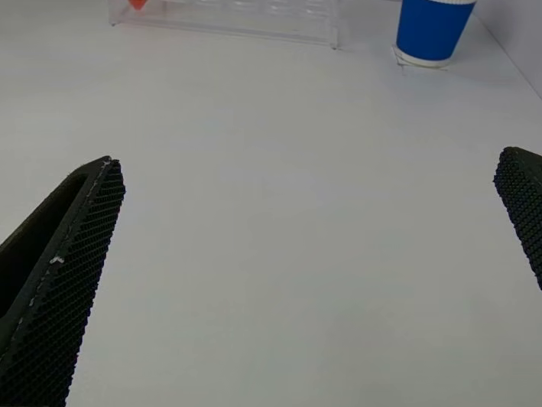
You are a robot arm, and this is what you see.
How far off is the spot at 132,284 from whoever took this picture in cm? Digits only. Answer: 26.1
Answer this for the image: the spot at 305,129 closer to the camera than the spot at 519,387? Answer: No.
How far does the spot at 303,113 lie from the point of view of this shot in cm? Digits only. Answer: 40.8
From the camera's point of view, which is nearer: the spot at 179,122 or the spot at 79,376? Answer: spot at 79,376
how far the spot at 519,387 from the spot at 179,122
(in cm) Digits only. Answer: 27.9
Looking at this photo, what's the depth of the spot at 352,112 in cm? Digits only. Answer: 41.6
